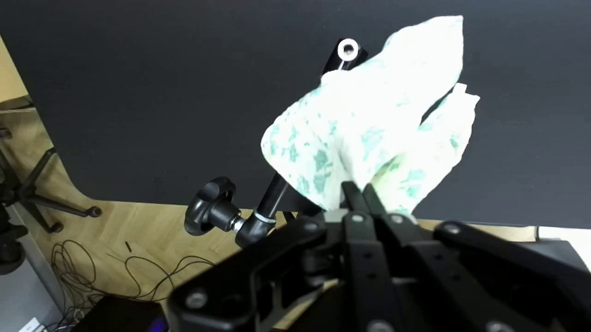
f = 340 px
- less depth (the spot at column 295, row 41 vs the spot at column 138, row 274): The spot at column 295, row 41.
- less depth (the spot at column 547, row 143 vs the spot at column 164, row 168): The spot at column 547, row 143.
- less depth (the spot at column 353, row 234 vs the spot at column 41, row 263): The spot at column 353, row 234.
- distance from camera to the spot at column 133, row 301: 2293 mm.
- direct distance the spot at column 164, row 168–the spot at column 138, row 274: 1836 mm.
